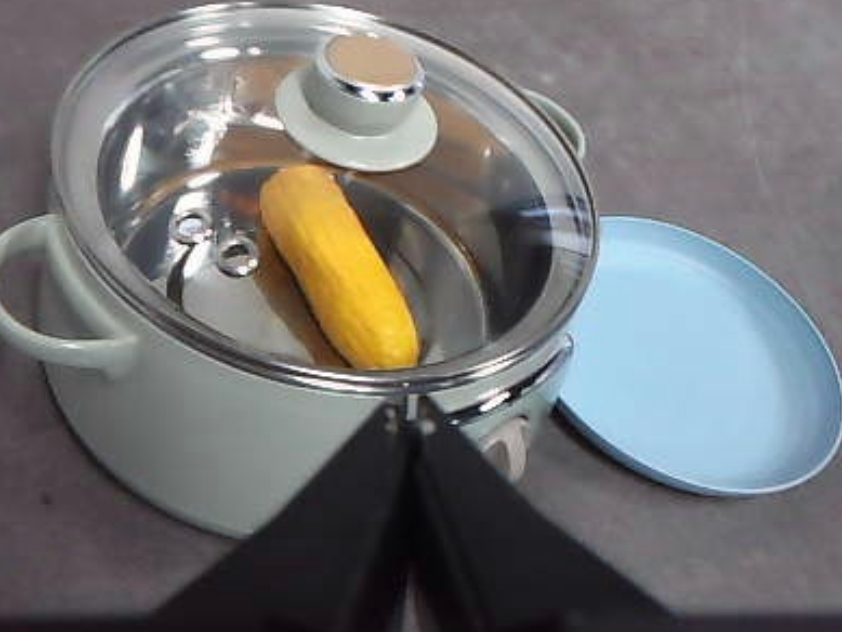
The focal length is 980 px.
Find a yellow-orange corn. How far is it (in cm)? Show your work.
Location: (336, 267)
Opposite edges: (302, 294), (377, 250)
Size in the image = √((377 − 302)² + (294 − 250)²) = 87 px
Actual size ≈ 4.1 cm
Distance from the camera = focal length × actual size / size in the image = 980 × 4.1 / 87 = 46.2 cm
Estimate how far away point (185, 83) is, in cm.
46.8
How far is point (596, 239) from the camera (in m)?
0.441
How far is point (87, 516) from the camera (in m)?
0.435
